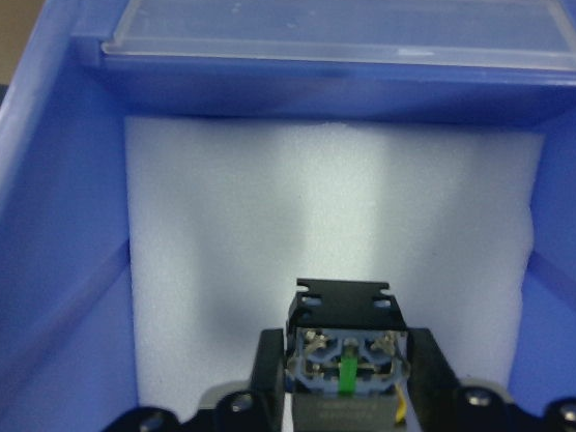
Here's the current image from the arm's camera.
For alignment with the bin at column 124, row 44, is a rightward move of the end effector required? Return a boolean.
false
